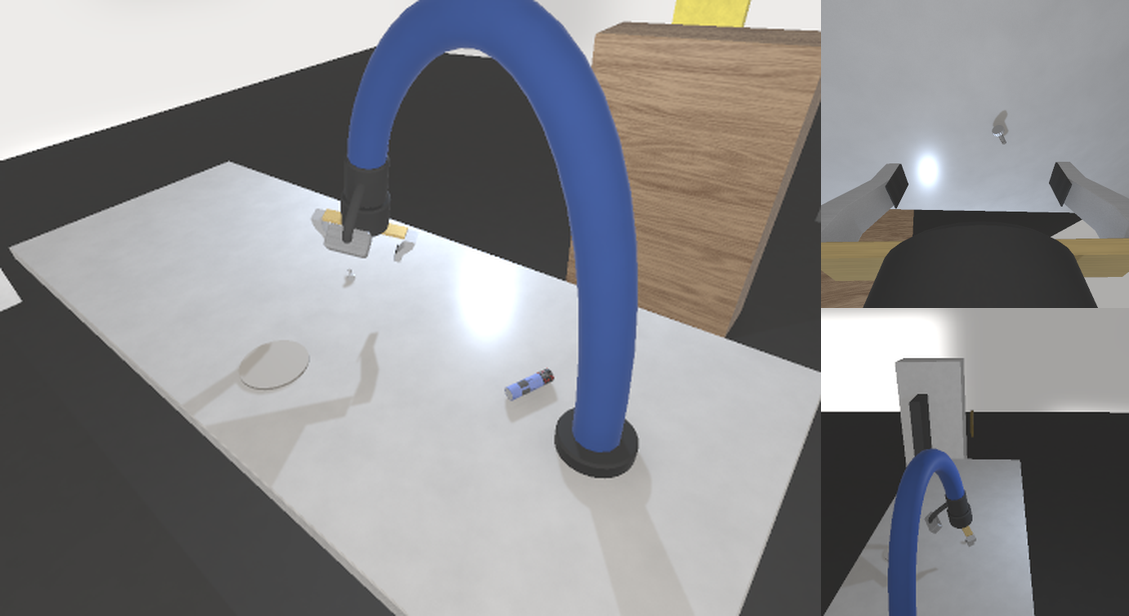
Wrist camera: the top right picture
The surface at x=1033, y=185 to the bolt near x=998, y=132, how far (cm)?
19.1 centimeters
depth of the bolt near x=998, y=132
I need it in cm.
18.2 centimeters
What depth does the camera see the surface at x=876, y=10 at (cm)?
10.3 centimeters
